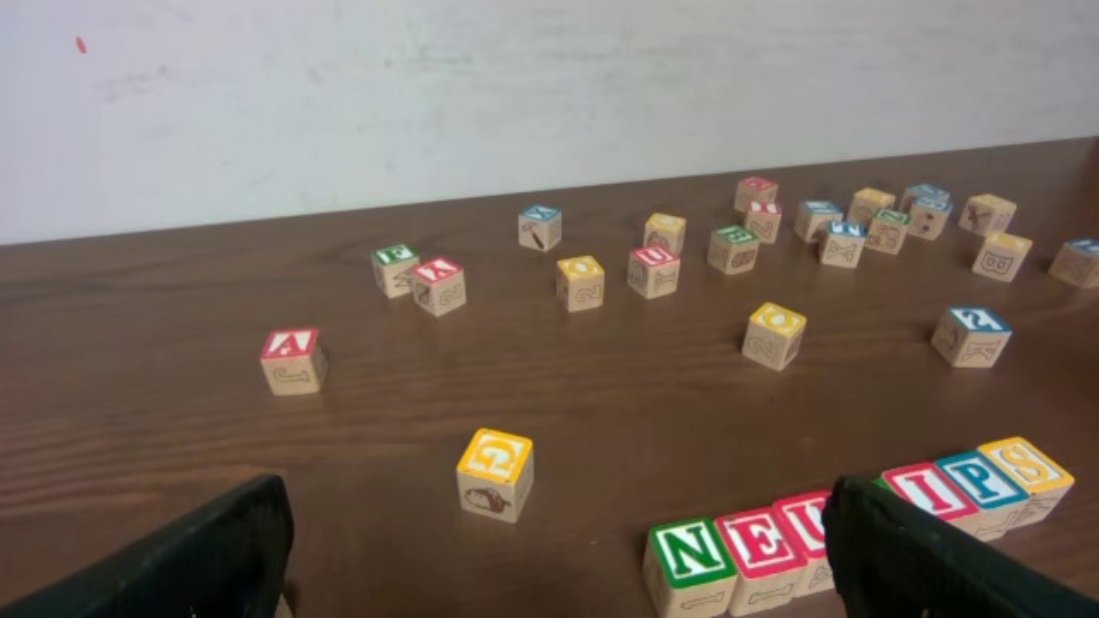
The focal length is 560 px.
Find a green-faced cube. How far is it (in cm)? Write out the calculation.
Location: (395, 260)
Opposite edges: (391, 248), (403, 294)
Size in the image = √((403 − 391)² + (294 − 248)²) = 48 px
Real size ≈ 3.8 cm
Depth = focal length × real size / size in the image = 560 × 3.8 / 48 = 44.3 cm
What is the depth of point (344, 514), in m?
0.285
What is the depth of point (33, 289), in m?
0.464
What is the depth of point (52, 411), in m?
0.344
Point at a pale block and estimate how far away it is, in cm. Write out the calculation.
Location: (498, 460)
Opposite edges: (484, 514), (506, 434)
Size in the image = √((506 − 484)² + (514 − 434)²) = 83 px
Real size ≈ 4.1 cm
Depth = focal length × real size / size in the image = 560 × 4.1 / 83 = 27.7 cm
